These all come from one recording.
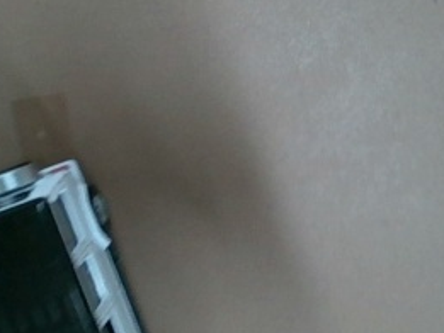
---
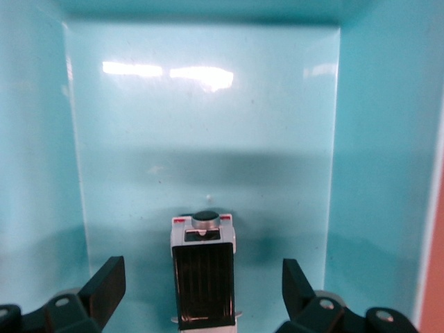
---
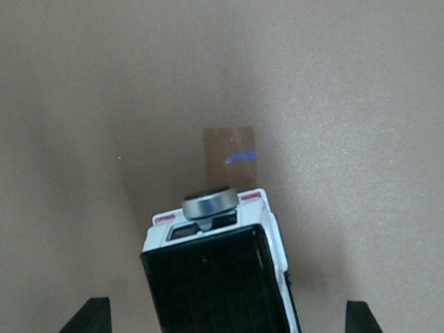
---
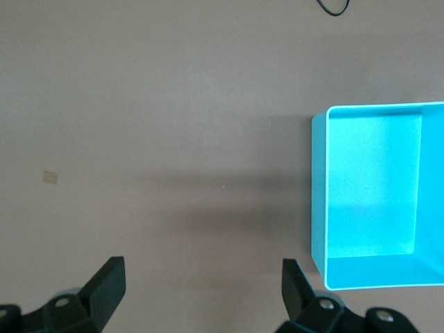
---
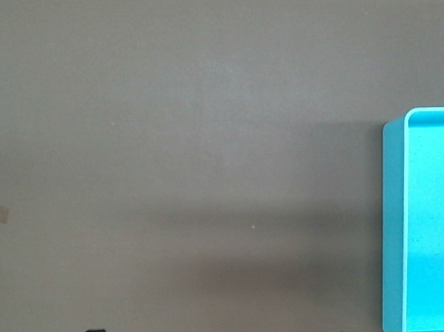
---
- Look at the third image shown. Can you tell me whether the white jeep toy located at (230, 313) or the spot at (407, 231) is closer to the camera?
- The white jeep toy located at (230, 313) is nearer the lens.
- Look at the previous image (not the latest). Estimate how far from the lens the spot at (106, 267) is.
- The camera is 0.136 meters from the spot at (106, 267).
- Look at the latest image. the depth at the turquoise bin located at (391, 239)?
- It's roughly 0.483 meters from the lens.
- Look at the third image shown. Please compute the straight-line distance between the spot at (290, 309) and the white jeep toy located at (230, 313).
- ~0.028 meters
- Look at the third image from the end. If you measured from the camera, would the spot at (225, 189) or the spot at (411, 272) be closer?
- The spot at (225, 189) is in front.
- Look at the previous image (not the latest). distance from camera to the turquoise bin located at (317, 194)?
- Close to 0.499 meters.
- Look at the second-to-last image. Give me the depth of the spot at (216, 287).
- It's about 0.575 meters away.
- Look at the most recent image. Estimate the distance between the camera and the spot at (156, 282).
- About 0.552 meters from the camera.
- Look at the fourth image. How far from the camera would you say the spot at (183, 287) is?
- It's about 0.574 meters away.
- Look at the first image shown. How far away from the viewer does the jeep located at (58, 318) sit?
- Its depth is about 0.233 meters.
